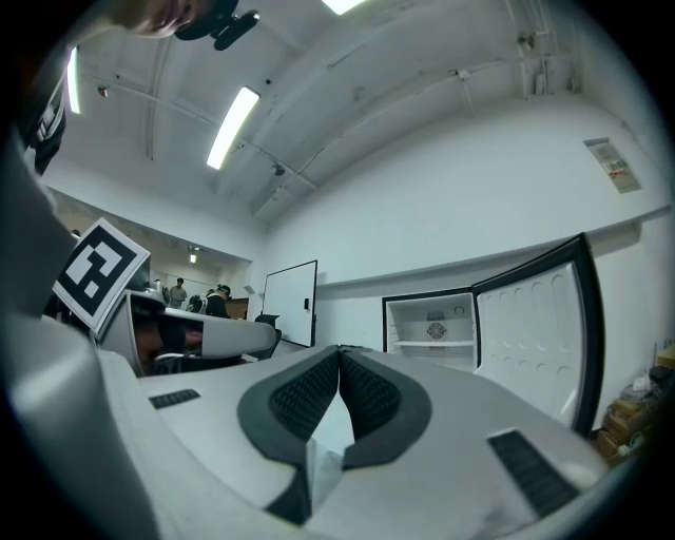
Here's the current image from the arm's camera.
What distance is the surface at (437, 192) from the camera at in m?
1.12 m
Q: distance between the surface at (360, 142) and the surface at (247, 253) in m?
2.87 m
Between the surface at (437, 192) and the surface at (470, 254), what's the distance in m?
0.60 m
How far apart are the surface at (361, 290) and the surface at (445, 251) in real space, point to point in m?
0.84 m
Now determine: the surface at (361, 290) or the surface at (247, 253), which is farther from the camera?
The surface at (247, 253)
Of the surface at (360, 142) and the surface at (470, 254), which sits deeper in the scene?
The surface at (360, 142)
Along the viewing direction, how far away is the surface at (445, 251) in m?
1.00 m
